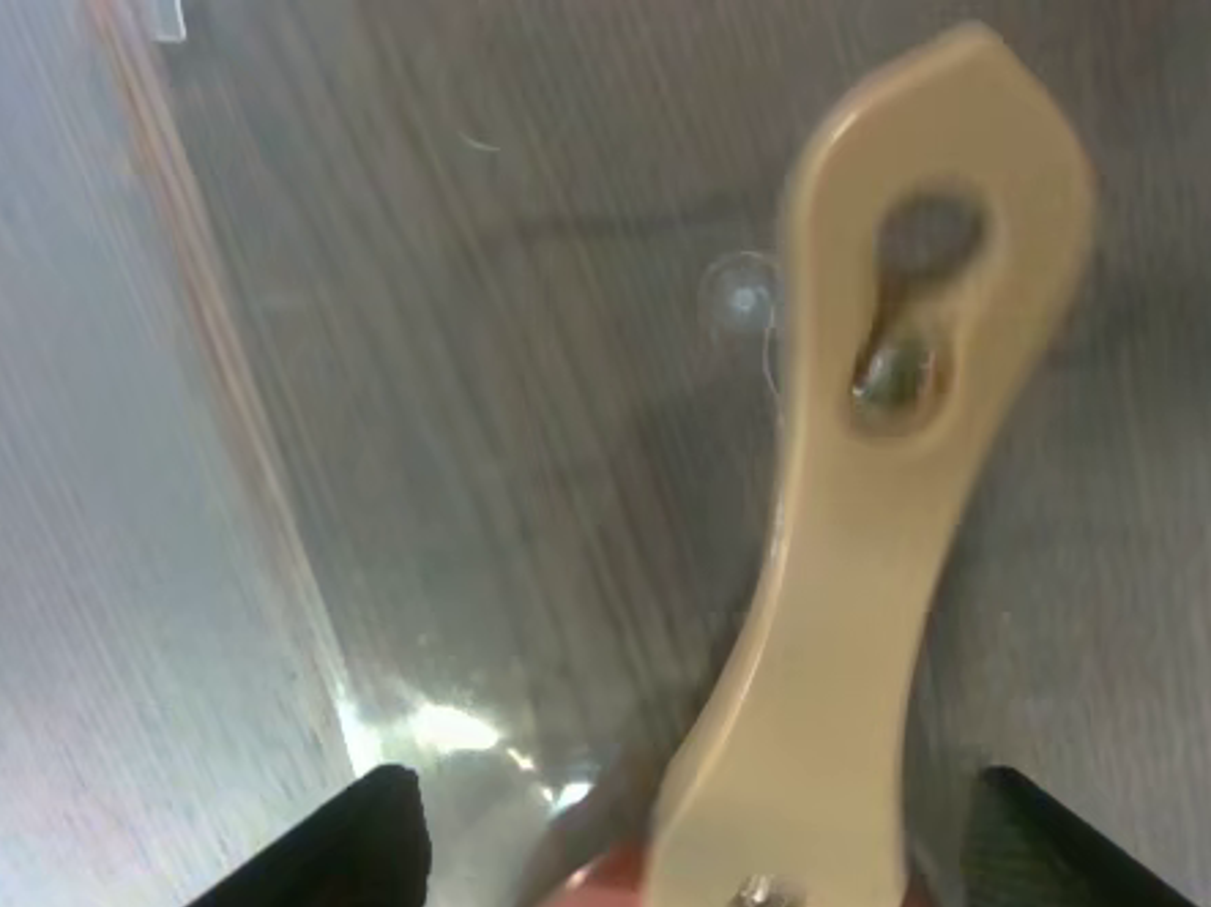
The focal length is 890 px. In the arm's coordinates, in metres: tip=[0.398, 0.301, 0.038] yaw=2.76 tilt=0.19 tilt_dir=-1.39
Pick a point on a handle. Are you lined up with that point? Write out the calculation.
Handle: at (780, 793)
Going straight down, the gripper lands at: (707, 704)
Error right in the picture ≈ 0.010 m
Error up in the picture ≈ -0.011 m
Picture right, in the arm's axes = (cos(yaw), sin(yaw)) = (cos(2.76), sin(2.76)) = (-0.928, 0.372)
Picture up, in the arm's axes = (-sin(yaw), cos(yaw)) = (-0.372, -0.928)
Move = error right × picture right + error up × picture up = 0.010 × (-0.928, 0.372) + (-0.011) × (-0.372, -0.928) = (-0.005, 0.014) m
Target = tip + move = (0.398, 0.301) + (-0.005, 0.014) = (0.393, 0.315) m
Length of the move = √((-0.005)² + 0.014²) = 0.015 m
Lined up (within 0.02 m)? 0.015 < 0.02, so yes
